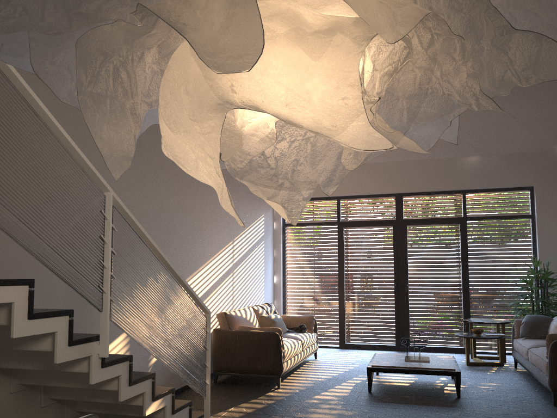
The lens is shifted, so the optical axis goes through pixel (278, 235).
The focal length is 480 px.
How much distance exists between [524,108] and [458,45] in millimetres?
5983

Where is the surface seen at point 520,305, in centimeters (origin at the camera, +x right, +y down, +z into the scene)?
(379, 109, 755)

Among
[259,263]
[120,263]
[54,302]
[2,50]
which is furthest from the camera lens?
[259,263]

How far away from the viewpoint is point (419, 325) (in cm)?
881

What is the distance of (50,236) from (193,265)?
3.68 m

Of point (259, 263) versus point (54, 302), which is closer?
point (54, 302)

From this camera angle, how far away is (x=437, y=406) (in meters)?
5.07

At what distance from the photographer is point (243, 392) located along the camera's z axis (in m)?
5.72

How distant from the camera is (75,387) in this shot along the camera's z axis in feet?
10.7

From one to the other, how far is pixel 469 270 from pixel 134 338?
7019mm

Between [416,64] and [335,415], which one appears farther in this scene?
[335,415]

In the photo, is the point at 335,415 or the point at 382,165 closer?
the point at 335,415

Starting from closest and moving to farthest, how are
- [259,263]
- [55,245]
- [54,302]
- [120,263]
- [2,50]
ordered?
[2,50], [55,245], [120,263], [54,302], [259,263]

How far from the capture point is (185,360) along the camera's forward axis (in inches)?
151

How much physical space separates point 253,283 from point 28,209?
19.9ft

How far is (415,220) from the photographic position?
8.92 m

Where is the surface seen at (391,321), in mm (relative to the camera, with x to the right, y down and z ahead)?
(2108, 1595, 8954)

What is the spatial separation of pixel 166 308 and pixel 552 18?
3.23m

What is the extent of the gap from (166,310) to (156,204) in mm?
2022

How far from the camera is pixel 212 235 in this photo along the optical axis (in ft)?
22.0

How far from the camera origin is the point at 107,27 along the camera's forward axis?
72cm

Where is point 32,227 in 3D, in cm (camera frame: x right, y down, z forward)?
(-120, -4, 235)

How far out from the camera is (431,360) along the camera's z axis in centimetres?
609
